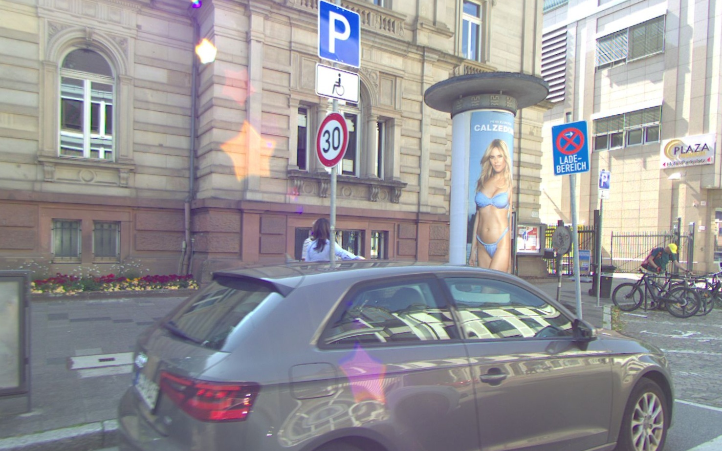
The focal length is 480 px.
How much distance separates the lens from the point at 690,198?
81.5ft

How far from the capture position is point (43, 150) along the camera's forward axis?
32.8 feet

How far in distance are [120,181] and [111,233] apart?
1.24 m

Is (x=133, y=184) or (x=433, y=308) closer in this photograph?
(x=433, y=308)

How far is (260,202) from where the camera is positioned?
36.8 feet

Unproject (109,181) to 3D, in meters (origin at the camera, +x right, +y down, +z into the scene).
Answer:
(-5.82, -1.00, 10.77)

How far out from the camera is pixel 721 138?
25.0 m

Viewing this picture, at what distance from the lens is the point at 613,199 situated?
91.5 ft

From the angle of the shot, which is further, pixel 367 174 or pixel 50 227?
pixel 367 174

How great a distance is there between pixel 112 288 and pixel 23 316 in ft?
20.7

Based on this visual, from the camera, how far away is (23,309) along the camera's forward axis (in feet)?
12.0

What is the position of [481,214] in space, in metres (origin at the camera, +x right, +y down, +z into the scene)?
(2.29, -0.20, 9.46)

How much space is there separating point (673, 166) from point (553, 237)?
60.9 feet

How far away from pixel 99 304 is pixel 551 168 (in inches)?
309

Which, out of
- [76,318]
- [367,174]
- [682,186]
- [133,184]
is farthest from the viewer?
[682,186]

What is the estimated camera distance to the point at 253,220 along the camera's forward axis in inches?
445

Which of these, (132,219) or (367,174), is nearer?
(132,219)

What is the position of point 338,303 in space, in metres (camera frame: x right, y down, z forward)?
(-0.11, 0.36, 2.29)

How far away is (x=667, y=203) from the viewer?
84.2ft

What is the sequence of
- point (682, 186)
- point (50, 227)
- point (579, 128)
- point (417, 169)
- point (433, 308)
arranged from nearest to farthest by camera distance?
1. point (433, 308)
2. point (579, 128)
3. point (50, 227)
4. point (417, 169)
5. point (682, 186)

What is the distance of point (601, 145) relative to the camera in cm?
2867

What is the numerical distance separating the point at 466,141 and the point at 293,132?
198 inches

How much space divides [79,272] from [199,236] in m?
2.72
